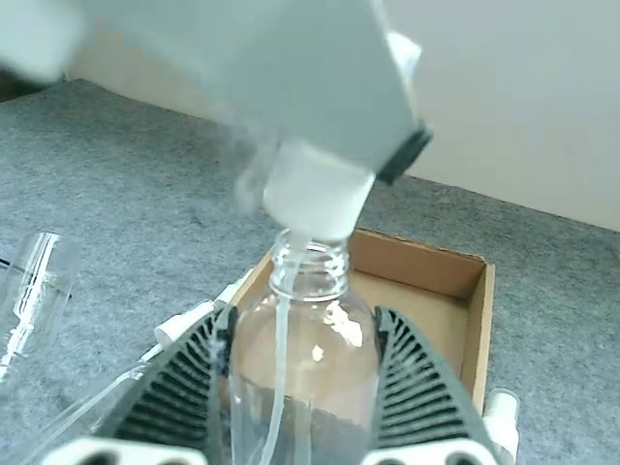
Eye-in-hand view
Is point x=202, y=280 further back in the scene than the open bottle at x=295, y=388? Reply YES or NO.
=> YES
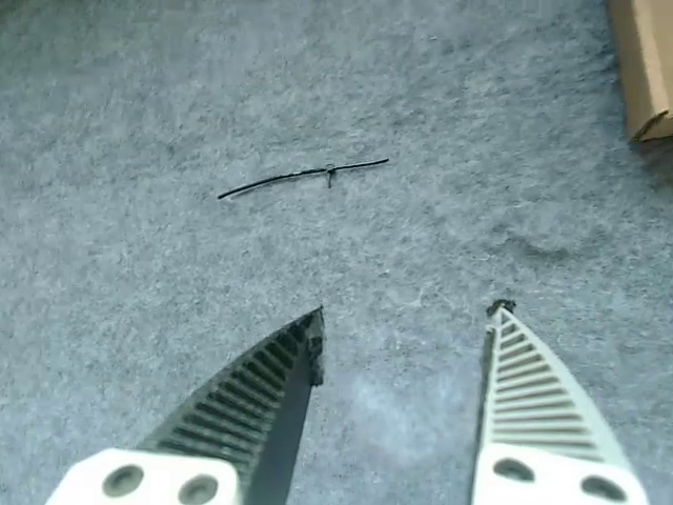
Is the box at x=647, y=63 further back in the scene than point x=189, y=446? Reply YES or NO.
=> YES
